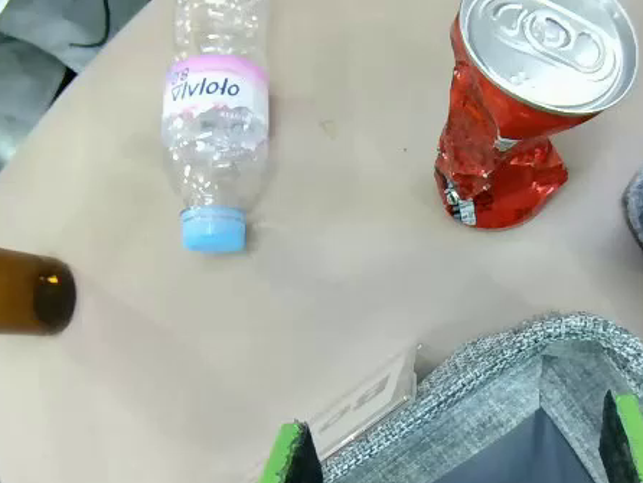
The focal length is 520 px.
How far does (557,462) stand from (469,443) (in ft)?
0.14

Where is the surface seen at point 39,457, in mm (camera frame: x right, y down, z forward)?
(-207, 150, 317)

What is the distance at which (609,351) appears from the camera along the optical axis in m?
0.14

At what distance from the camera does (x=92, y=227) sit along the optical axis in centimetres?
32.1

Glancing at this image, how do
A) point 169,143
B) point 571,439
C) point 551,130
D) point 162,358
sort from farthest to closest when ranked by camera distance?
point 162,358 → point 169,143 → point 571,439 → point 551,130

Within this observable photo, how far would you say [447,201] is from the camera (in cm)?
22.8

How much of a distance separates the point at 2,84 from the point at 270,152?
72.5cm

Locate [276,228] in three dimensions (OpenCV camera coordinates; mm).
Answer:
(-24, -7, 274)

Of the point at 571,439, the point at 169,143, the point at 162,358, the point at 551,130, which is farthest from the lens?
the point at 162,358

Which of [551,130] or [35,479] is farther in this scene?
[35,479]

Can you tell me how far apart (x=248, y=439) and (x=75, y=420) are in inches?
5.25

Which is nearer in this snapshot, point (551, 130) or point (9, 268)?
point (551, 130)

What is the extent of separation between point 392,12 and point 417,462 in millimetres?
234

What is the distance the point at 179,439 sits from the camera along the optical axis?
27.7cm

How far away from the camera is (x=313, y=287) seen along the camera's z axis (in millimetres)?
262

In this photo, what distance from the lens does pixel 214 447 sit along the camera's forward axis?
0.27 metres

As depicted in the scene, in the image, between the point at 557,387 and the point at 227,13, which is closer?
the point at 557,387

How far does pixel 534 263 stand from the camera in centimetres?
22.7

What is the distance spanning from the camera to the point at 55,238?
13.14 inches

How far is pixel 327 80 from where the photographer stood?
278mm

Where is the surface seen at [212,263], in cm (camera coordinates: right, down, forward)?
(-6.0, 1.1, 28.5)

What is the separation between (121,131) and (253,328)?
0.16 m

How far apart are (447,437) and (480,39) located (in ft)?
0.55
